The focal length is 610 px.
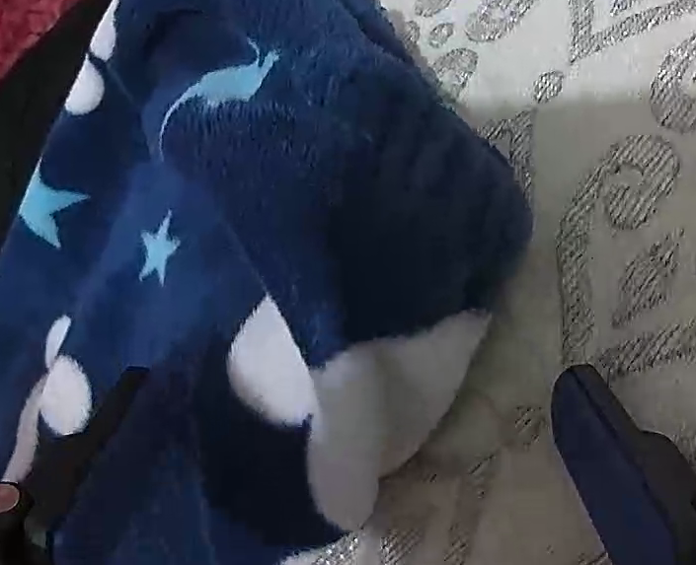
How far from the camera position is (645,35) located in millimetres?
141

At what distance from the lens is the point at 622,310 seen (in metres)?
0.123

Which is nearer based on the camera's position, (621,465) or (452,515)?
(621,465)

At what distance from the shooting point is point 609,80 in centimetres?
14.5

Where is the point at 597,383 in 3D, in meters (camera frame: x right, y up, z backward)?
(0.045, -0.019, -0.103)

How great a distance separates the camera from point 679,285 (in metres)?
0.114

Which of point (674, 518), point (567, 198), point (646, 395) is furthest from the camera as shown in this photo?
point (567, 198)

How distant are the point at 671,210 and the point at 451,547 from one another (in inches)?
3.59

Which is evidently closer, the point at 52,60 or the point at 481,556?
the point at 481,556

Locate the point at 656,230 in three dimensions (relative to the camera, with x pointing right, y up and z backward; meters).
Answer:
(0.068, 0.010, -0.122)

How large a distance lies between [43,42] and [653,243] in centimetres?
42.7

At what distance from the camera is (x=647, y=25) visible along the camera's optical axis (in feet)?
0.462

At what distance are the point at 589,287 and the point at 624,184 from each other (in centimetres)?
2.6

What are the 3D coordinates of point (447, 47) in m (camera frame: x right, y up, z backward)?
(0.035, 0.081, -0.198)

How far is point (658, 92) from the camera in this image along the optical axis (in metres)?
0.132

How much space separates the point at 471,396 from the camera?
0.145 m

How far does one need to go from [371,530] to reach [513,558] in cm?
4.2

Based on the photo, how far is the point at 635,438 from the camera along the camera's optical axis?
87mm

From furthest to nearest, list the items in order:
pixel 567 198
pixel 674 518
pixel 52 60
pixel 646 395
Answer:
pixel 52 60 → pixel 567 198 → pixel 646 395 → pixel 674 518

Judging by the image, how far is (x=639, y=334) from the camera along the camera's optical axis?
11.7 cm

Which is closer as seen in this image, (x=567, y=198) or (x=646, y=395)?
(x=646, y=395)

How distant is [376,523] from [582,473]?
67 mm
